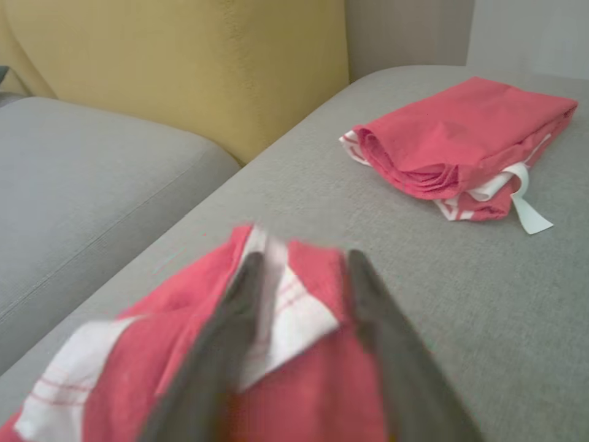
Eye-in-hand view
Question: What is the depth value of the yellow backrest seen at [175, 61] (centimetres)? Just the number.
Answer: 53.2

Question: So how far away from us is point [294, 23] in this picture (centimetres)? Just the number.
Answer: 50.1

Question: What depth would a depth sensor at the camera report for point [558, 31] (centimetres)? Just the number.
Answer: 60.8

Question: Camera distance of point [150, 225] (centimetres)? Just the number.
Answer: 46.2

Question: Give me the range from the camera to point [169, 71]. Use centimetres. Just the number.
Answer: 56.1

